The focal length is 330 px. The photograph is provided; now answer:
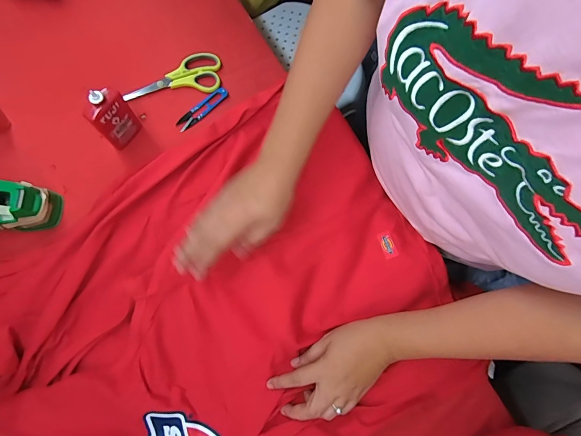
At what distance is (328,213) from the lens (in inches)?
18.92

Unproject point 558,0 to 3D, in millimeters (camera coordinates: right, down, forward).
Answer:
(133, -108, 164)

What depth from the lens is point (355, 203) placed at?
19.42 inches

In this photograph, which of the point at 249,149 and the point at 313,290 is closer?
the point at 313,290

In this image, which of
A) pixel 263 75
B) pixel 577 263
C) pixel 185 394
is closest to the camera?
pixel 577 263

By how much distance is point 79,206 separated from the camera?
500 millimetres

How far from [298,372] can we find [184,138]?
0.399 meters

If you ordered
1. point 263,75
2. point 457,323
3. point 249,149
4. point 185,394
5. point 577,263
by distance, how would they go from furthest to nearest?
point 263,75
point 249,149
point 185,394
point 457,323
point 577,263

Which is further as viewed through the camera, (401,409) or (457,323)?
(401,409)

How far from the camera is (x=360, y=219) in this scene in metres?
0.489

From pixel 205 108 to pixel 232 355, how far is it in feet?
1.304

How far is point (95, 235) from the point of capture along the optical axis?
0.440m

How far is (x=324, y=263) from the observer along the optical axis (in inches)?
18.67

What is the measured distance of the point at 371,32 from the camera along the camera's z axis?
0.384 m

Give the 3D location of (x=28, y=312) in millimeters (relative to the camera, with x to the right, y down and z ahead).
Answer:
(-339, 122, 414)

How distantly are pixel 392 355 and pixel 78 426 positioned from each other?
394mm

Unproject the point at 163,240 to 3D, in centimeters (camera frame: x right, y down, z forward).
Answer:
(-18.4, 3.2, 46.4)

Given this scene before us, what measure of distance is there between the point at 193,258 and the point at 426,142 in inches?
11.38

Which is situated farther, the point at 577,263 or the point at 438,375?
the point at 438,375

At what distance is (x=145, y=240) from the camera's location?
18.06 inches

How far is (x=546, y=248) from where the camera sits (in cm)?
22.9

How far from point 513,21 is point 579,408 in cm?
78.4

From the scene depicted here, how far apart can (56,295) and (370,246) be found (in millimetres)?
440
